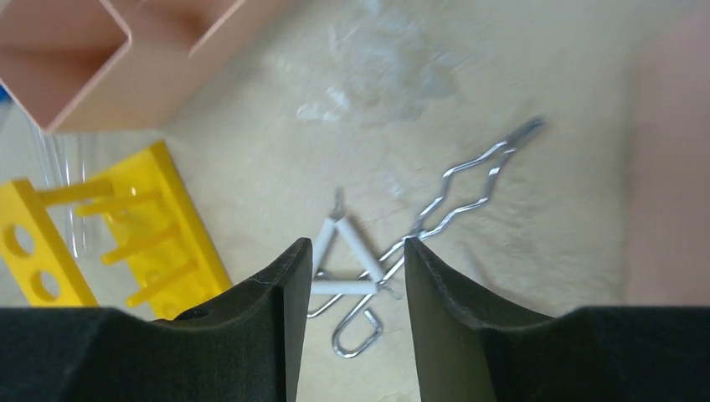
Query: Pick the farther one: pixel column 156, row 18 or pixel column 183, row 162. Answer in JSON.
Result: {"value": "pixel column 183, row 162"}
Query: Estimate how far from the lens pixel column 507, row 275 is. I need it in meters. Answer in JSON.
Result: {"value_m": 0.270}
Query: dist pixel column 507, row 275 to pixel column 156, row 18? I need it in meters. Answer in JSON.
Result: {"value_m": 0.287}
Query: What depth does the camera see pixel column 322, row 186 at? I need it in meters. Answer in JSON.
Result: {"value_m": 0.279}
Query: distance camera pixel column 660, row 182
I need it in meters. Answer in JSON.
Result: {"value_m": 0.236}
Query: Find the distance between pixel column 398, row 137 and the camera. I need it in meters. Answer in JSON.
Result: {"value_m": 0.261}
